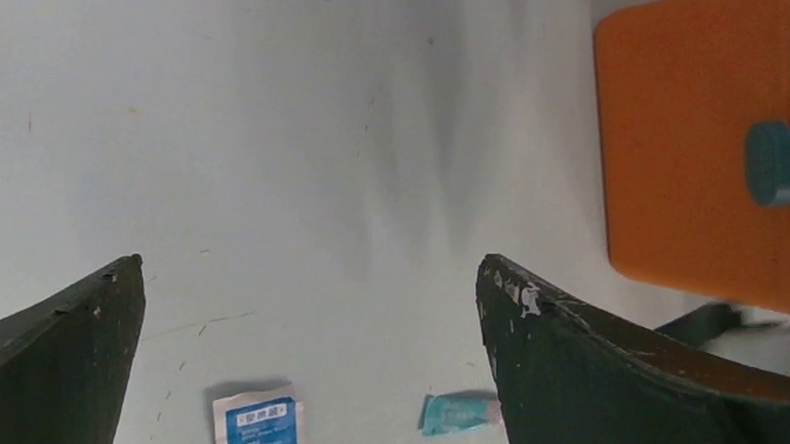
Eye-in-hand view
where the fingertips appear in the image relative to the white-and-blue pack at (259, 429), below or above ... above
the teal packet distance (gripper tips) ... 281 mm
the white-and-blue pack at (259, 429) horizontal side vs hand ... left
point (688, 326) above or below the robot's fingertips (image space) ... below
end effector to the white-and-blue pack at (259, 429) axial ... 26 mm
